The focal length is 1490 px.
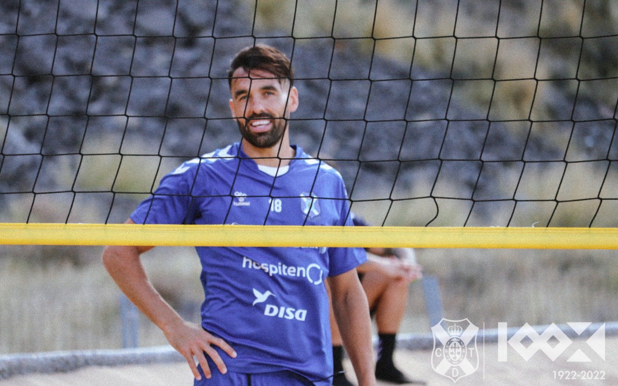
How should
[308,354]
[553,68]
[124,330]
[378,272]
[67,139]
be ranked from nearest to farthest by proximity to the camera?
1. [308,354]
2. [378,272]
3. [124,330]
4. [67,139]
5. [553,68]

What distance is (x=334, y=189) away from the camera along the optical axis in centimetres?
511

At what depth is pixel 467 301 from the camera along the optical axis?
1611 centimetres

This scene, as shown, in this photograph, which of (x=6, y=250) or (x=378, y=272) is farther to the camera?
(x=6, y=250)

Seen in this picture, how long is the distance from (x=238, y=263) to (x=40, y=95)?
64.7 ft

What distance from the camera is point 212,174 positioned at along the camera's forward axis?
4.90m

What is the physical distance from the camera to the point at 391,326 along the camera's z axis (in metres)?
9.40

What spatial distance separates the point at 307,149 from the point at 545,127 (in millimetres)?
5493

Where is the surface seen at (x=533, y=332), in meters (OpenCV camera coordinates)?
(1.73, 1.08, 11.45)

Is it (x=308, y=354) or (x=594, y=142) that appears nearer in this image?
(x=308, y=354)

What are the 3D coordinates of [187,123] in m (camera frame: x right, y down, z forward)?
(-1.92, -1.09, 23.50)

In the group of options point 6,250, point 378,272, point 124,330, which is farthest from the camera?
point 6,250

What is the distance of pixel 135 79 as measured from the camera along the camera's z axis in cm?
2470

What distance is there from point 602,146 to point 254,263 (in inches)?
808

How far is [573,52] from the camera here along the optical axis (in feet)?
91.9

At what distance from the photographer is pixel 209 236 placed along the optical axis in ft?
14.8

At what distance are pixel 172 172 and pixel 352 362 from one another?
2.89 feet

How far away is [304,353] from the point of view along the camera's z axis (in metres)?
4.56

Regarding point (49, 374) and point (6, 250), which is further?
point (6, 250)

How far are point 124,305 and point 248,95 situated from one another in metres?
6.43

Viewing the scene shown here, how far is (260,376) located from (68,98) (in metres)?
20.0

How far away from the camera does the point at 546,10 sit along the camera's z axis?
28594 millimetres

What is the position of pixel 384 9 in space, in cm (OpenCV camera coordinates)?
(140, -337, 2737)
